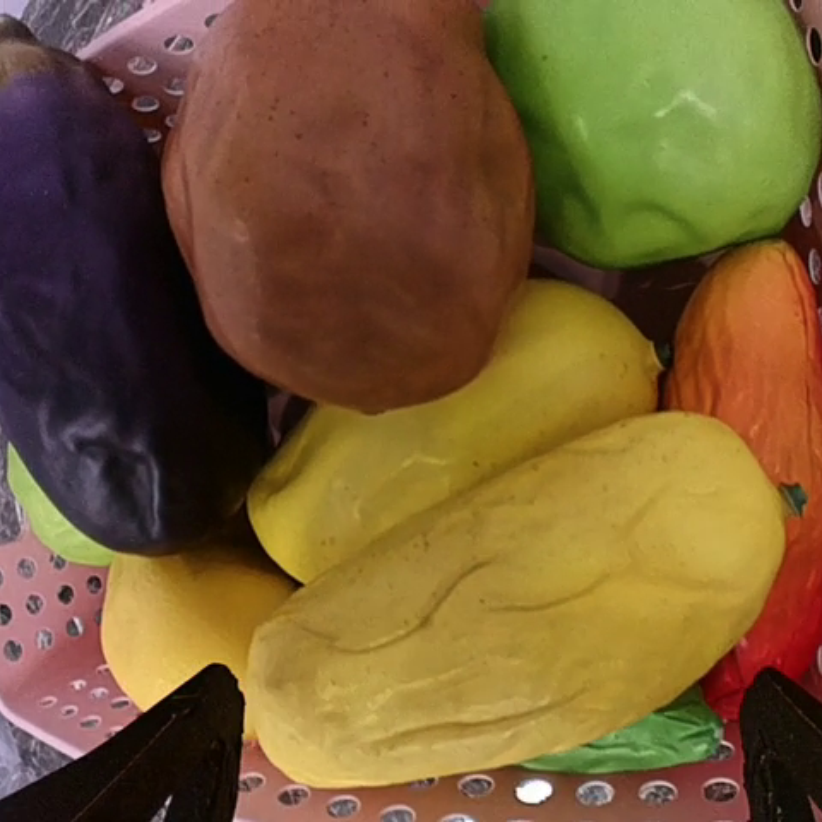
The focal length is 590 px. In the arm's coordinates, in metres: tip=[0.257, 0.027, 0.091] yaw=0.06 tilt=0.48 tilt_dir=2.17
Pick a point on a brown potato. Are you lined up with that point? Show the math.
Brown potato: pixel (348, 178)
Spot straight below the gripper: (493, 709)
Gap right in the image ≈ -0.015 m
Gap up in the image ≈ 0.085 m
Image right, in the arm's axes = (cos(yaw), sin(yaw)) = (cos(0.06), sin(0.06)) = (0.998, 0.060)
Image up, in the arm's axes = (-sin(yaw), cos(yaw)) = (-0.060, 0.998)
Move = gap right * image right + gap up * image up = -0.015 * (0.998, 0.060) + 0.085 * (-0.060, 0.998) = (-0.020, 0.084) m
Goal = tip + move = (0.257, 0.027) + (-0.020, 0.084) = (0.237, 0.111) m
Length of the move = sqrt((-0.020)^2 + 0.084^2) = 0.086 m
Lined up (within 0.02 m)? 0.086 >= 0.02, so no
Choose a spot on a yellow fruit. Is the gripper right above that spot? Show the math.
Yellow fruit: pixel (547, 607)
Spot straight below the gripper: (493, 709)
Gap right in the image ≈ 0.010 m
Gap up in the image ≈ 0.023 m
Image right, in the arm's axes = (cos(yaw), sin(yaw)) = (cos(0.06), sin(0.06)) = (0.998, 0.060)
Image up, in the arm's axes = (-sin(yaw), cos(yaw)) = (-0.060, 0.998)
Move = gap right * image right + gap up * image up = 0.010 * (0.998, 0.060) + 0.023 * (-0.060, 0.998) = (0.009, 0.024) m
Goal = tip + move = (0.257, 0.027) + (0.009, 0.024) = (0.266, 0.051) m
Length of the move = sqrt(0.009^2 + 0.024^2) = 0.026 m
Lined up (within 0.02 m)? 0.026 >= 0.02, so no
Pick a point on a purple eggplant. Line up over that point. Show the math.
Purple eggplant: pixel (127, 415)
Spot straight below the gripper: (493, 709)
Gap right in the image ≈ -0.077 m
Gap up in the image ≈ 0.052 m
Image right, in the arm's axes = (cos(yaw), sin(yaw)) = (cos(0.06), sin(0.06)) = (0.998, 0.060)
Image up, in the arm's axes = (-sin(yaw), cos(yaw)) = (-0.060, 0.998)
Move = gap right * image right + gap up * image up = -0.077 * (0.998, 0.060) + 0.052 * (-0.060, 0.998) = (-0.080, 0.047) m
Goal = tip + move = (0.257, 0.027) + (-0.080, 0.047) = (0.177, 0.074) m
Length of the move = sqrt((-0.080)^2 + 0.047^2) = 0.093 m
Lined up already (within 0.02 m)? 0.093 >= 0.02, so no
